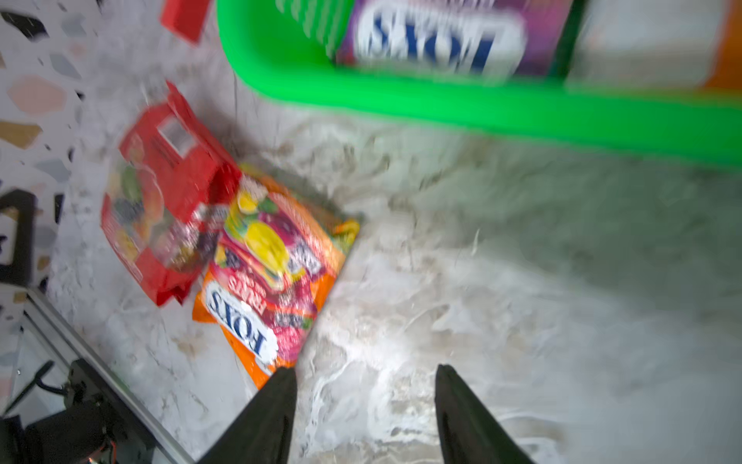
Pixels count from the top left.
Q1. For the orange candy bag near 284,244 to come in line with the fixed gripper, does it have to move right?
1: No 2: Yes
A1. 2

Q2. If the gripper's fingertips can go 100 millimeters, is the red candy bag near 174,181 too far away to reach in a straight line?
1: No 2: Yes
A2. 2

